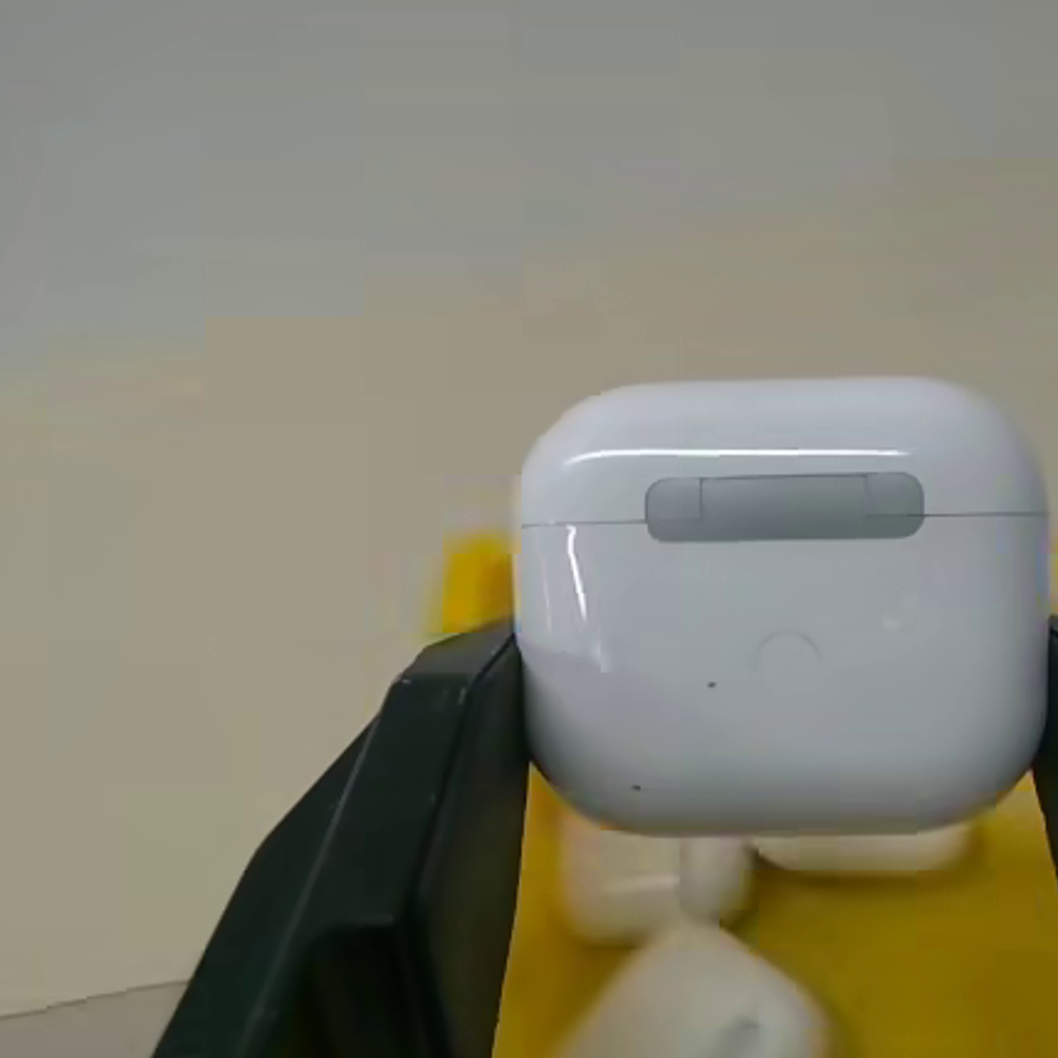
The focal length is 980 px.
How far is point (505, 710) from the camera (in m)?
0.09
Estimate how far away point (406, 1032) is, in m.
0.06
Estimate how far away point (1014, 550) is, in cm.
8.6
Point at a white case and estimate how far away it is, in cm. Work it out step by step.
Position in the image: (782, 582)
Edges: (517, 605), (1046, 605)
Size in the image = 1046 − 517 = 529 px
Actual size ≈ 4.8 cm
Distance from the camera = focal length × actual size / size in the image = 980 × 4.8 / 529 = 8.9 cm
